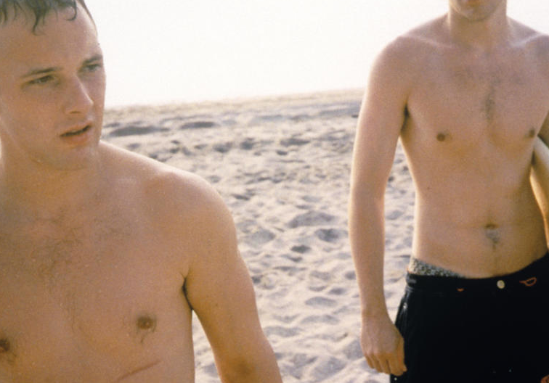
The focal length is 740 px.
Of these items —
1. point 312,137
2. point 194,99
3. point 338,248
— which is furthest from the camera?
point 194,99

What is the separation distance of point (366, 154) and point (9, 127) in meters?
1.11

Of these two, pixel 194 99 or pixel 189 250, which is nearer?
pixel 189 250

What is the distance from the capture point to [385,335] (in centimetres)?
228

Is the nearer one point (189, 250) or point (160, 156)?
point (189, 250)

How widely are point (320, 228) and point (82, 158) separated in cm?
404

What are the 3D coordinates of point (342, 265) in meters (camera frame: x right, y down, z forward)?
(0.45, 0.50, 4.93)

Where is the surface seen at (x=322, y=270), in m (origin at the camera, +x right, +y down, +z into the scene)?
(0.32, 0.52, 4.89)

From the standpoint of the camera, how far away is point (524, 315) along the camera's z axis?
223 centimetres

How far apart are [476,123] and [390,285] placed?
2.44m

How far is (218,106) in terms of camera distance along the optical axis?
10283 millimetres

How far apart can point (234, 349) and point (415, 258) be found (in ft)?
2.92

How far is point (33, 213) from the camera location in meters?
1.71

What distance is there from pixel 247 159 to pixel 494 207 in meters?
5.25

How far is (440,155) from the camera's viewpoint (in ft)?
7.51

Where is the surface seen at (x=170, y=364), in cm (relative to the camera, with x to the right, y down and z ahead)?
(-24, 39, 168)

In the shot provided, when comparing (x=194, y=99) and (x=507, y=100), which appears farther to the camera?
(x=194, y=99)

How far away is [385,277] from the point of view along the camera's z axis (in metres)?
4.70

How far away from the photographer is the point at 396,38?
235 centimetres

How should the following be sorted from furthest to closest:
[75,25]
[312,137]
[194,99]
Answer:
[194,99]
[312,137]
[75,25]

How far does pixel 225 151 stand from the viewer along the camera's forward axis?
778 cm

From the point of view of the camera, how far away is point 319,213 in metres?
5.86

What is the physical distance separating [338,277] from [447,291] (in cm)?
251
